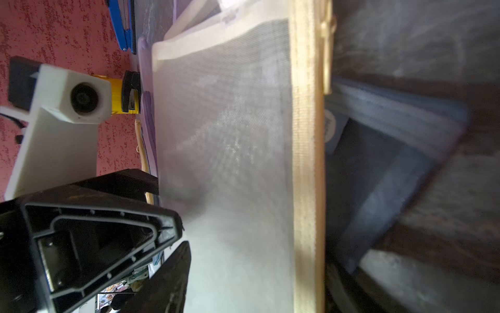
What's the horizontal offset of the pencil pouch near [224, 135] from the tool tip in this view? Left by 1.4 centimetres
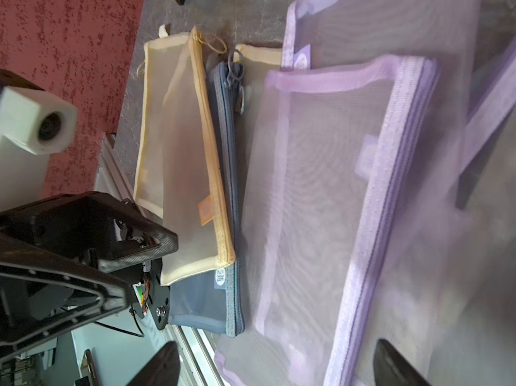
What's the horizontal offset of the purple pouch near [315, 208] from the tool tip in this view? Right by 2.6 centimetres
